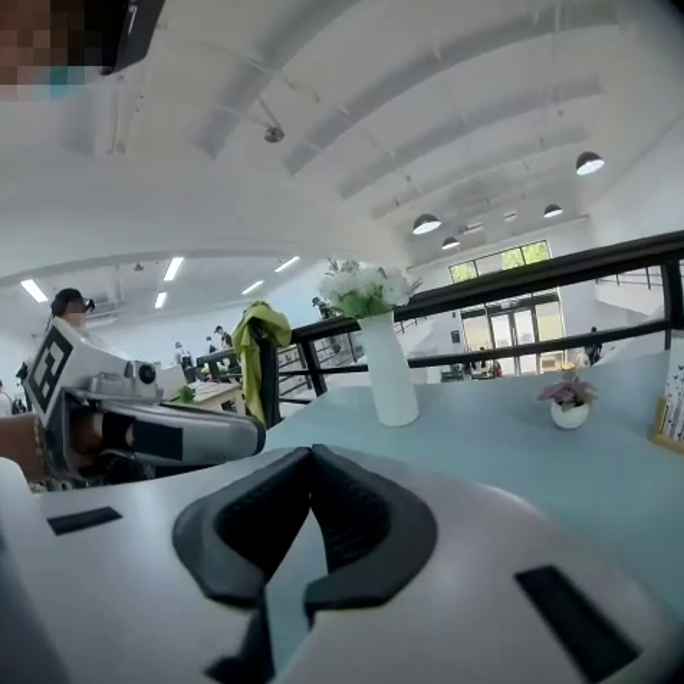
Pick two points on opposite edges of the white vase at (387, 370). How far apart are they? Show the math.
True size: about 8.3 cm
Edges: (368, 375), (407, 366)
Apparent size = sqrt((407 - 368)^2 + (375 - 366)^2) = 40 px
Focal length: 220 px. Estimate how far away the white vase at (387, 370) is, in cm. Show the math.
Distance = focal length * true size / apparent size = 220 * 8.3 / 40 = 45.7 cm
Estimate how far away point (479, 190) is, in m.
3.567
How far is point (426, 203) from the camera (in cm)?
416.2
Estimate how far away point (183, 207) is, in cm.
207.1
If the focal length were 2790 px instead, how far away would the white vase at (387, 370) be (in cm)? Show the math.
Distance = focal length * true size / apparent size = 2790 * 8.3 / 40 = 578.9 cm
